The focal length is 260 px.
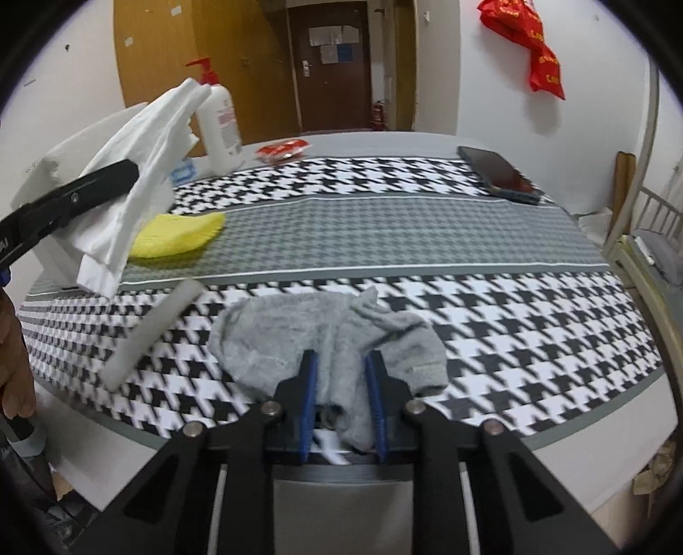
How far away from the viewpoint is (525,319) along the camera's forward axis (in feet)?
0.450

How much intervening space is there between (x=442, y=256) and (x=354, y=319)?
0.092 m

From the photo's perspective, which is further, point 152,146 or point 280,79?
point 280,79

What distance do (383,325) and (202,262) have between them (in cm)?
15.9

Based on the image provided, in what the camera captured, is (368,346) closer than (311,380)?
No

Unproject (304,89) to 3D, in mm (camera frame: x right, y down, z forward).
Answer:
(-508, -2713, 2744)

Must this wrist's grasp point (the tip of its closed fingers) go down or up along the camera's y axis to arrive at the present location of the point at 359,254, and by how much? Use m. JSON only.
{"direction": "up", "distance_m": 0.062}

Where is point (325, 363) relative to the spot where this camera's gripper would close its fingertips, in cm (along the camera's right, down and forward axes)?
(-0.9, -0.3, -1.3)

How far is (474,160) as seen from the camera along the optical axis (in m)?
0.292

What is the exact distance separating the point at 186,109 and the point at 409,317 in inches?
6.57

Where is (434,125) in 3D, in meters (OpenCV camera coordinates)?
(0.551, -0.984, 1.260)

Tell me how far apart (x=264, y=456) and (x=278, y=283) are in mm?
126

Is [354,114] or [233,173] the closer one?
[233,173]

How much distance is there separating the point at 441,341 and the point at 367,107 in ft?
12.460

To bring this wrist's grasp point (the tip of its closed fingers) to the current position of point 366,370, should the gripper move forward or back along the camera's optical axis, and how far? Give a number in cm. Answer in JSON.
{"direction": "back", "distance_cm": 1.8}

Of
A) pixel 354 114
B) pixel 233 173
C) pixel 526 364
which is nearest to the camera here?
pixel 526 364

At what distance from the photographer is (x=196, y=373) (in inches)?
5.09

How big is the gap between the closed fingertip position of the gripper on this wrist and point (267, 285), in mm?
78

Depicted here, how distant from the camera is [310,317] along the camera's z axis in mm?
134

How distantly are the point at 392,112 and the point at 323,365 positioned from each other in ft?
10.001

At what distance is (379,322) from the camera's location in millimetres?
130

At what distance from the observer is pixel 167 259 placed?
0.206 m

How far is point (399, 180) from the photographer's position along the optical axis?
268 millimetres

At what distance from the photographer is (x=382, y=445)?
0.069 m

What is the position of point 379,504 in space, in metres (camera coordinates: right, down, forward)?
(0.016, 0.090, 0.082)

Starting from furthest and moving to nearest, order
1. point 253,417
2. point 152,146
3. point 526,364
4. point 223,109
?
1. point 223,109
2. point 526,364
3. point 152,146
4. point 253,417

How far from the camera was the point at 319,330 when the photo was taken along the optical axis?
12.8 cm
